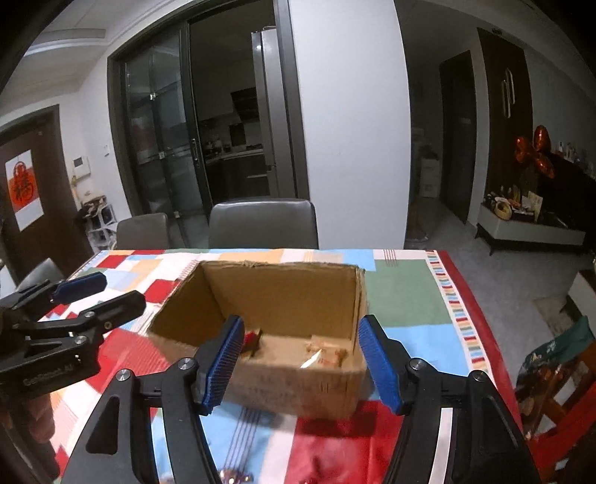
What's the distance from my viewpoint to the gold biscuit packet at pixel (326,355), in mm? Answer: It's about 322 mm away.
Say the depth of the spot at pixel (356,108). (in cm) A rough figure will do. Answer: 101 cm, roughly.
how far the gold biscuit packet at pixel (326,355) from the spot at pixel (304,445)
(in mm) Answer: Straight line: 141 mm.
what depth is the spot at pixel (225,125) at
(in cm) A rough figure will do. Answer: The spot at pixel (225,125) sits about 323 cm away.
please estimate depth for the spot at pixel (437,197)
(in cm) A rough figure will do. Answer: Roughly 294 cm.
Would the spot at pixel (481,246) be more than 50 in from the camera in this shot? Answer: yes
